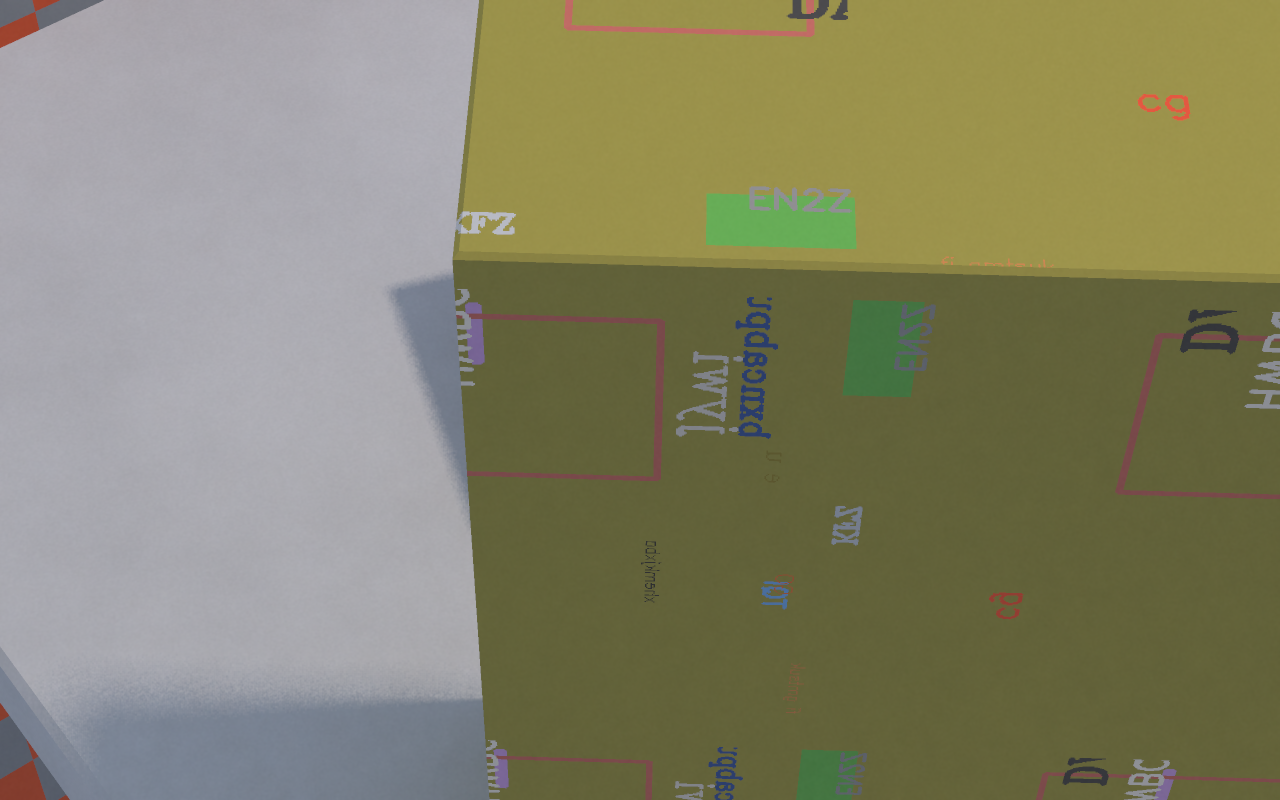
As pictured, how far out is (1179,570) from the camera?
0.36 m

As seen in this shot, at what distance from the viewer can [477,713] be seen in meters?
0.50

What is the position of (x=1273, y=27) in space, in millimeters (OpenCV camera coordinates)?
(87, -51, 345)

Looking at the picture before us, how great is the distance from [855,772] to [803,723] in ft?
0.06

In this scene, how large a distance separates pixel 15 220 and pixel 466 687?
170 millimetres

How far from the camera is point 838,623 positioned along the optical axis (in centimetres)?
37.6

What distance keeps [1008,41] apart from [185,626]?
0.803 feet

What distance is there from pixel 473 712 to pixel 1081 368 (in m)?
0.21

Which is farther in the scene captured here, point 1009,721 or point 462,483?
point 462,483

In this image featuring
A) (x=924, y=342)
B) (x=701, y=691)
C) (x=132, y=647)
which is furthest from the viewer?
(x=132, y=647)

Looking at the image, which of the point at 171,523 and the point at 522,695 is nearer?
the point at 522,695

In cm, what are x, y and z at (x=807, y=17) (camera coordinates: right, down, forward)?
(2.3, -5.3, 34.5)

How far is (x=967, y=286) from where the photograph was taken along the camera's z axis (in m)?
0.32

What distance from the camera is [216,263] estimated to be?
581mm

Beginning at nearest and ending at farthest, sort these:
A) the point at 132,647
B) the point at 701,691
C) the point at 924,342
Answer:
1. the point at 924,342
2. the point at 701,691
3. the point at 132,647

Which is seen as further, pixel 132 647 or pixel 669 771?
pixel 132 647

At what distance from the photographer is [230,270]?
579mm

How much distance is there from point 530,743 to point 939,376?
110 millimetres

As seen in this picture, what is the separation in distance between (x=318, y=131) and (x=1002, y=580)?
11.41 inches

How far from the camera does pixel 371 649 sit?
0.51m

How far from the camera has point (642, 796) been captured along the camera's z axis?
0.42 m

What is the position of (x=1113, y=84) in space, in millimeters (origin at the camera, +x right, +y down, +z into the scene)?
(64, -42, 337)

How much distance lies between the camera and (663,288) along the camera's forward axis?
0.32m
